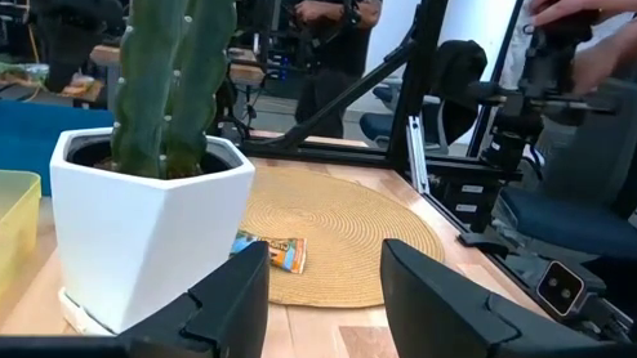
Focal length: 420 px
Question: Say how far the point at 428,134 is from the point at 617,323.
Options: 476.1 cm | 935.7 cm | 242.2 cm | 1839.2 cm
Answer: 242.2 cm

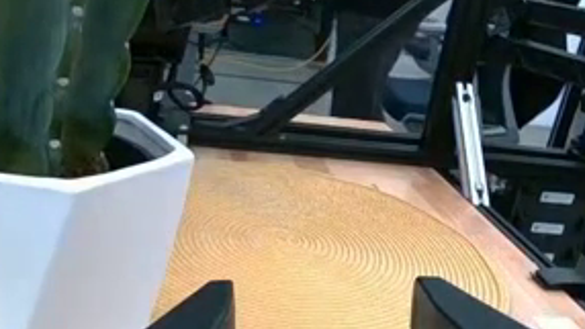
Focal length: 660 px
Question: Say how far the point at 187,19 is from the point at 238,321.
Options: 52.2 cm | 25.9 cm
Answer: 25.9 cm

